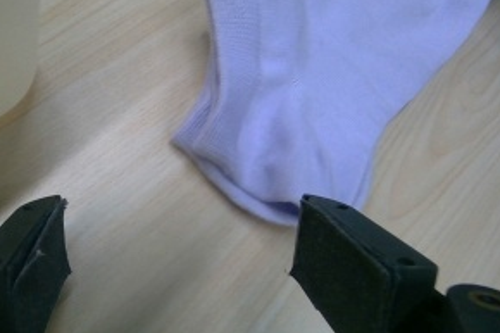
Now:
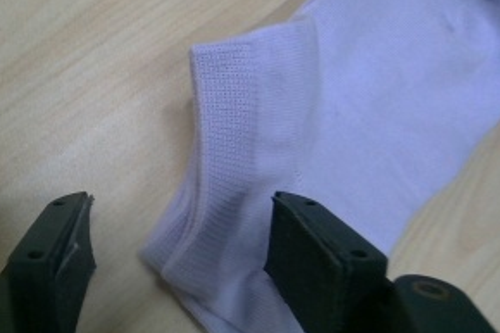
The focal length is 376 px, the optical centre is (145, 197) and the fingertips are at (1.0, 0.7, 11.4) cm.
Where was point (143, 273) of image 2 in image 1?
[175, 157]
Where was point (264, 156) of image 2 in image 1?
[267, 62]
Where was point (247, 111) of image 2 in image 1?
[252, 24]
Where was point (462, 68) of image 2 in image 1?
[421, 12]
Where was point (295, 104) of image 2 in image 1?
[289, 22]
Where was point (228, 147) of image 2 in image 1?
[239, 52]
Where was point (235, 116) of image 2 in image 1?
[243, 28]
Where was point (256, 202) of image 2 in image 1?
[263, 100]
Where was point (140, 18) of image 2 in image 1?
out of view
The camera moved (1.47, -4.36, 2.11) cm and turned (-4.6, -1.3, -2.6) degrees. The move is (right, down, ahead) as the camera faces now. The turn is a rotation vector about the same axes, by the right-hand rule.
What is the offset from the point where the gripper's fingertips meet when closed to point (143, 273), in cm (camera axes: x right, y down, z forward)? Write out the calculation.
In image 1: (175, 157)
Lens distortion: small
Without the rotation = (175, 157) rotated by (4.6, 1.3, 2.6) degrees = (187, 128)
Parallax in y = 128 − 273 = -145 px
Pixels from centre = 128 − 197 = -69 px
Depth = (focal length × move down − pixels from centre × move ahead) ÷ parallax = (376 × (-4.36) − (-69) × 2.11) ÷ (-145) = (-1639.36 − (-145.59)) ÷ (-145) = -1493.77 ÷ (-145) = 10.3 cm
Right of the camera = (x − centre x) × depth ÷ focal length = (143 − 145) × 10.3 ÷ 376 = -0.1 cm
Down from the camera = (y − centre y) × depth ÷ focal length = (273 − 197) × 10.3 ÷ 376 = 2.1 cm
From the fingertips = (right, down, depth) − fingertips = (-0.1, 2.1, 10.3) − (1.0, 0.7, 11.4) = (-1.1, 1.4, -1.1) cm
Between the fingers? yes
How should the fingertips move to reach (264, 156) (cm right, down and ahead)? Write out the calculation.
In image 1: (267, 62)
Lens distortion: small
Without the rotation = (267, 62) rotated by (4.6, 1.3, 2.6) degrees = (288, 32)
Parallax in y = 32 − 156 = -124 px
Pixels from centre = 32 − 197 = -165 px
Depth = (focal length × move down − pixels from centre × move ahead) ÷ parallax = (376 × (-4.36) − (-165) × 2.11) ÷ (-124) = (-1639.36 − (-348.15)) ÷ (-124) = -1291.21 ÷ (-124) = 10.4 cm
Right of the camera = (x − centre x) × depth ÷ focal length = (264 − 145) × 10.4 ÷ 376 = 3.3 cm
Down from the camera = (y − centre y) × depth ÷ focal length = (156 − 197) × 10.4 ÷ 376 = -1.1 cm
From the fingertips = (right, down, depth) − fingertips = (3.3, -1.1, 10.4) − (1.0, 0.7, 11.4) = (2.3, -1.8, -1.0) cm
Between the fingers? no
